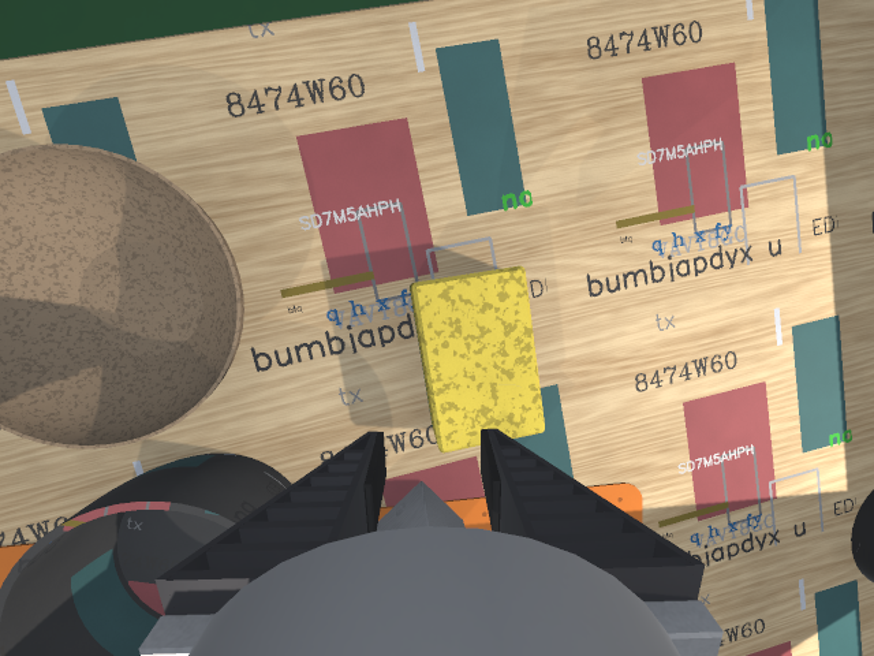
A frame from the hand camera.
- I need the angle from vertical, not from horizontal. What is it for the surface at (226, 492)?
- About 1 degree.
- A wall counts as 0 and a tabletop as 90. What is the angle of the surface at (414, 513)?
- About 0 degrees.
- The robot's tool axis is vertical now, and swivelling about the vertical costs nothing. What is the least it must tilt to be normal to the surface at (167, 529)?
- About 0 degrees.
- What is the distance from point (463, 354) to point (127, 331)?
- About 17.0 centimeters.
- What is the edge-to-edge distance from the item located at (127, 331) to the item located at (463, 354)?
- About 7.4 centimeters.
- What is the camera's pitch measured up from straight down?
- About 9 degrees.
